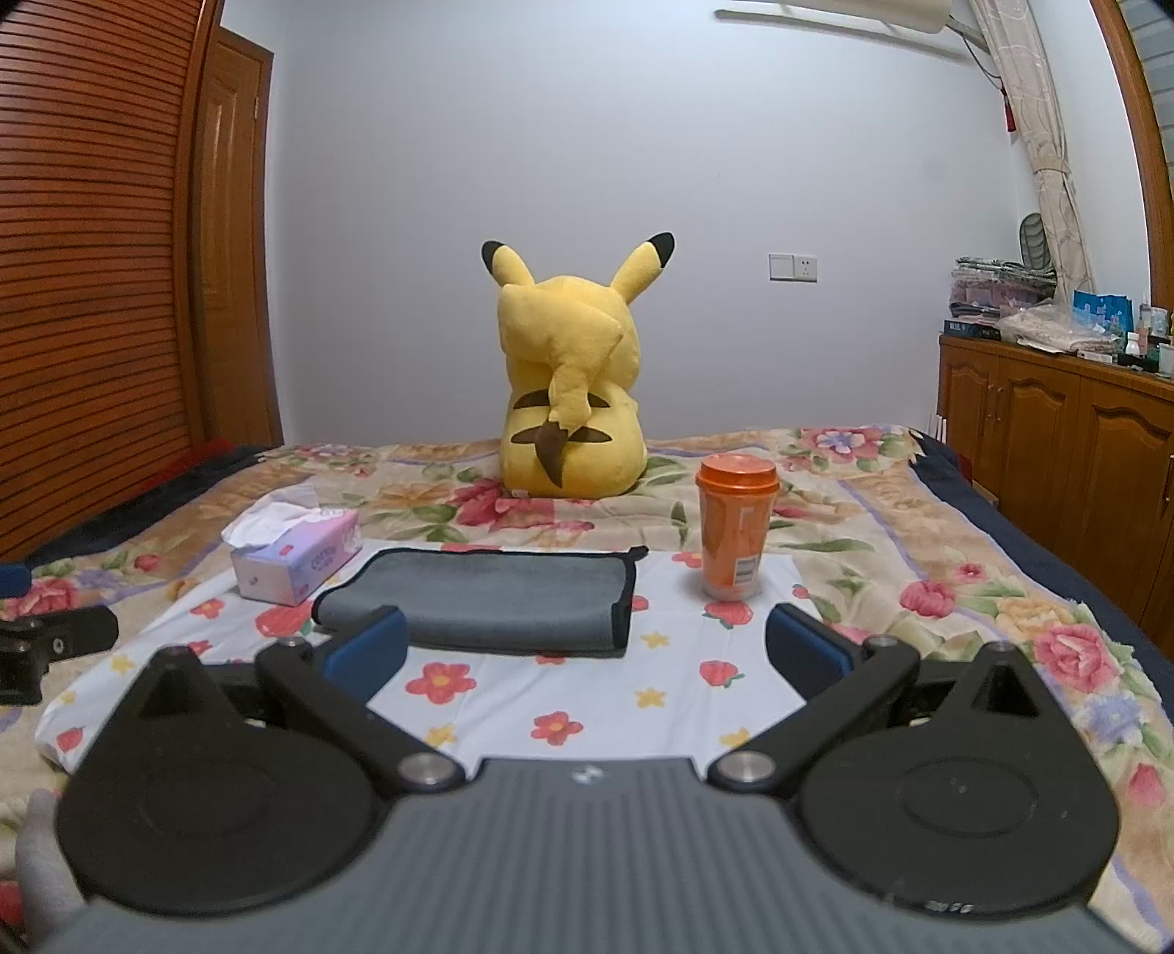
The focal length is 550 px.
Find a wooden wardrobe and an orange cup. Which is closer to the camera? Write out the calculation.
Wooden wardrobe: at (136, 409), depth ≈ 74.0 cm
Orange cup: at (739, 485), depth ≈ 48.0 cm
Depths: 48.0 < 74.0
Closer to the camera: orange cup
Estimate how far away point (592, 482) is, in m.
0.831
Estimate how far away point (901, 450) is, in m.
0.948
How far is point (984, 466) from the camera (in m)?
1.406
